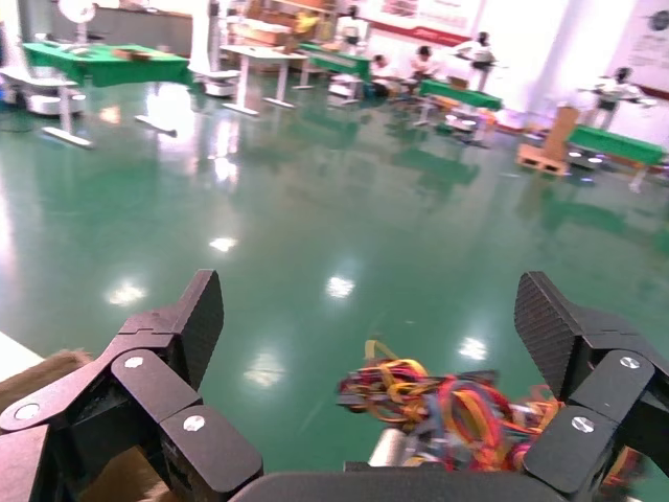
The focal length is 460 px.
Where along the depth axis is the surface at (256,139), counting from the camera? 4.50 metres
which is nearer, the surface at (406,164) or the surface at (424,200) The surface at (424,200)
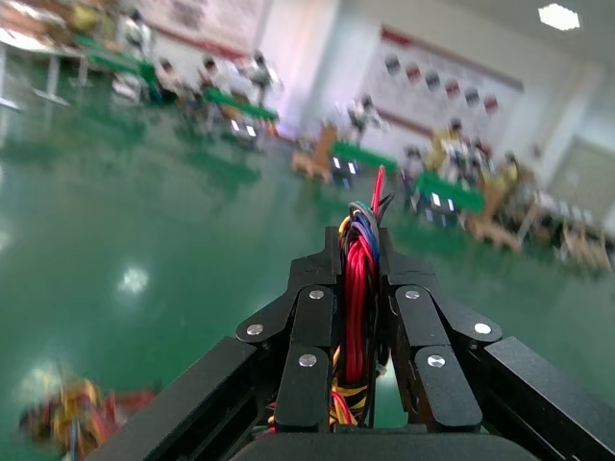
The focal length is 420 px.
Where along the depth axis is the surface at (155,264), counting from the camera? 2.76 metres
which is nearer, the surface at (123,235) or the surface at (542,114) The surface at (123,235)
